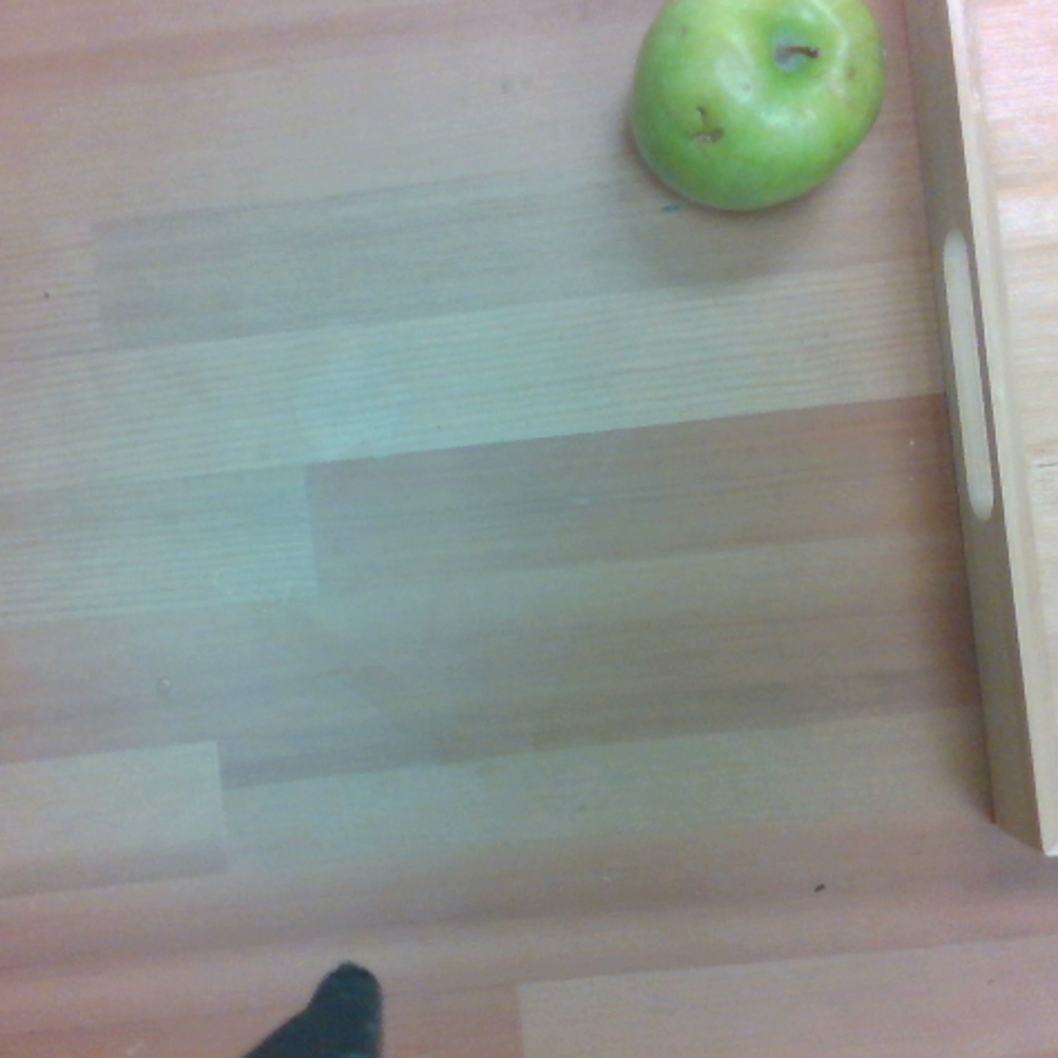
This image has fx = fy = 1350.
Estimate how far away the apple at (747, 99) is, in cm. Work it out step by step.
Actual size: about 7.6 cm
Opposite edges: (632, 99), (882, 99)
Size in the image = 882 - 632 = 250 px
Depth = focal length * actual size / size in the image = 1350 * 7.6 / 250 = 41.0 cm
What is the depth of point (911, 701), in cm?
45.5
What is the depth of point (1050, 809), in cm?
40.5
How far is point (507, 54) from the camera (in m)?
0.47
